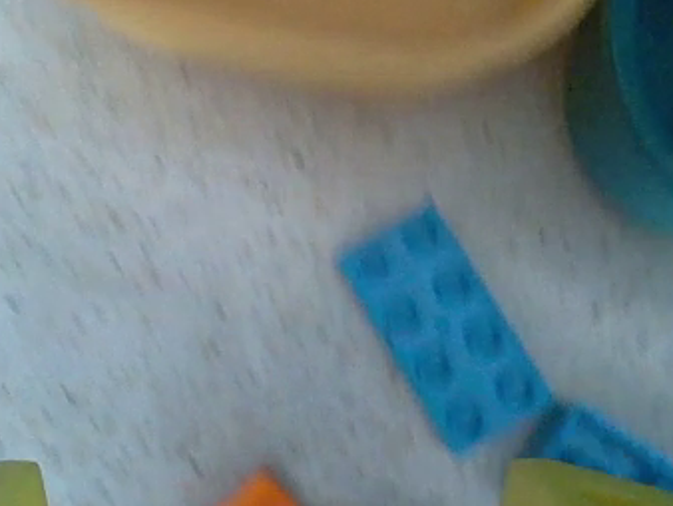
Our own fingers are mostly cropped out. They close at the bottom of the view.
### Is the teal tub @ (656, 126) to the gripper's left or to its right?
Right

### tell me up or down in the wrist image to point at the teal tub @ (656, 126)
Up

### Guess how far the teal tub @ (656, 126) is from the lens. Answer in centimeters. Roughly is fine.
17 cm

